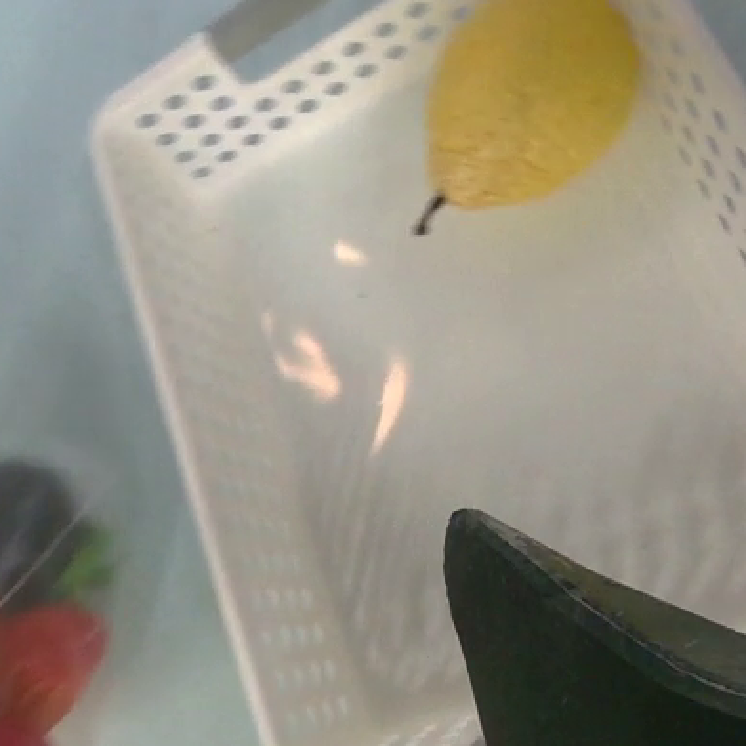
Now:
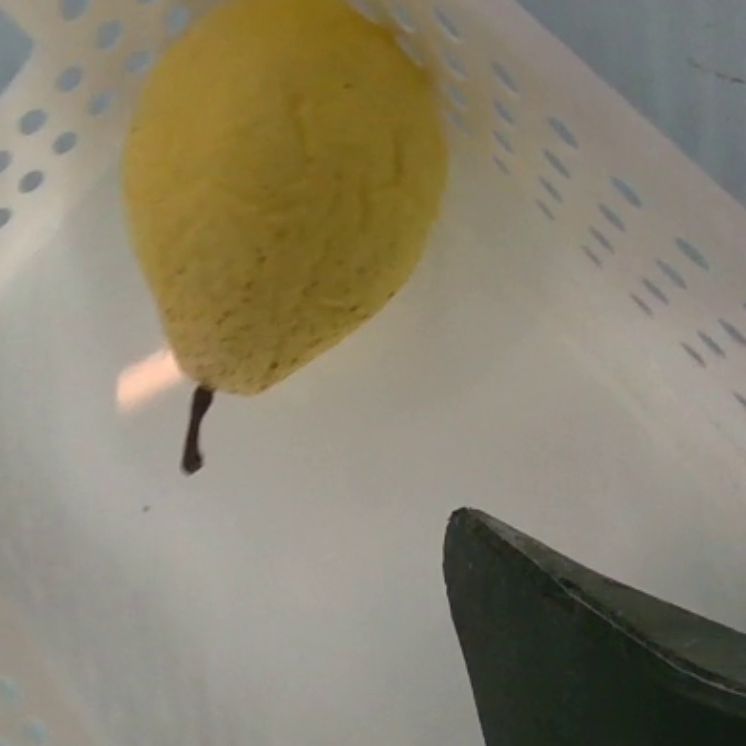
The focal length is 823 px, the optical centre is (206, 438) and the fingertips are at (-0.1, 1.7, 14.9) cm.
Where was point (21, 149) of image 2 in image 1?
[370, 46]
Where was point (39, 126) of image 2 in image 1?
[387, 35]
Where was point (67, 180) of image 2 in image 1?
[388, 78]
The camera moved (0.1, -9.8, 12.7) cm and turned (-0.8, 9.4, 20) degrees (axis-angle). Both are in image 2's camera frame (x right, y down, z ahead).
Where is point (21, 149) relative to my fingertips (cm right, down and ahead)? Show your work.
In image 1: (370, 46)
Lens distortion: small
Without the rotation = (370, 46) rotated by (0.8, -9.4, -20) degrees = (91, 25)
Shift in y = 25 − 149 = -124 px
Pixels from centre = 25 − 438 = -413 px
Depth = (focal length × move down − pixels from centre × move ahead) ÷ shift = (823 × (-9.8) − (-413) × 12.7) ÷ (-124) = (-8065.4 − (-5245.1)) ÷ (-124) = -2820.3 ÷ (-124) = 22.7 cm
Right of the camera = (x − centre x) × depth ÷ focal length = (21 − 206) × 22.7 ÷ 823 = -5.1 cm
Down from the camera = (y − centre y) × depth ÷ focal length = (149 − 438) × 22.7 ÷ 823 = -8.0 cm
Offset = (right, down, depth) − fingertips = (-5.1, -8.0, 22.7) − (-0.1, 1.7, 14.9) = (-5.0, -9.7, 7.8) cm
Between the fingers? no
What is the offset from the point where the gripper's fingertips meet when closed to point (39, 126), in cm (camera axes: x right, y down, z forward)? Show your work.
In image 1: (387, 35)
Lens distortion: small
Without the rotation = (387, 35) rotated by (0.8, -9.4, -20) degrees = (103, 10)
Shift in y = 10 − 126 = -116 px
Pixels from centre = 10 − 438 = -428 px
Depth = (focal length × move down − pixels from centre × move ahead) ÷ shift = (823 × (-9.8) − (-428) × 12.7) ÷ (-116) = (-8065.4 − (-5435.6)) ÷ (-116) = -2629.8 ÷ (-116) = 22.7 cm
Right of the camera = (x − centre x) × depth ÷ focal length = (39 − 206) × 22.7 ÷ 823 = -4.6 cm
Down from the camera = (y − centre y) × depth ÷ focal length = (126 − 438) × 22.7 ÷ 823 = -8.6 cm
Offset = (right, down, depth) − fingertips = (-4.6, -8.6, 22.7) − (-0.1, 1.7, 14.9) = (-4.5, -10.3, 7.8) cm
Between the fingers? no
